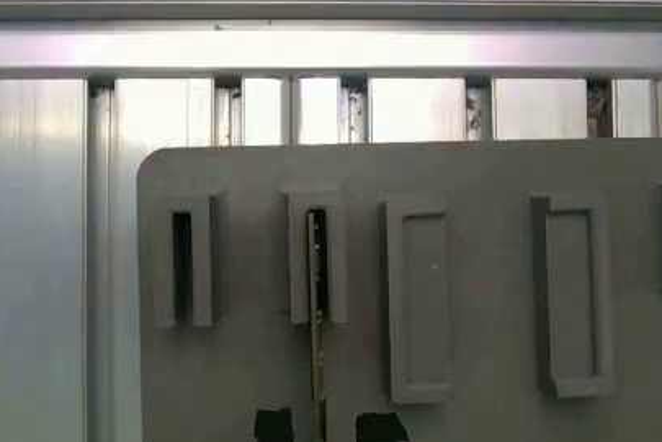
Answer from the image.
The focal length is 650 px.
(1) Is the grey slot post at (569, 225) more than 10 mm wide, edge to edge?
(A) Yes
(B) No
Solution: A
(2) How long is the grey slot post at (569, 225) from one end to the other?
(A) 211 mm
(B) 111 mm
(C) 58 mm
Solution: C
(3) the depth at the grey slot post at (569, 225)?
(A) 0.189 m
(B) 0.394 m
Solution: A
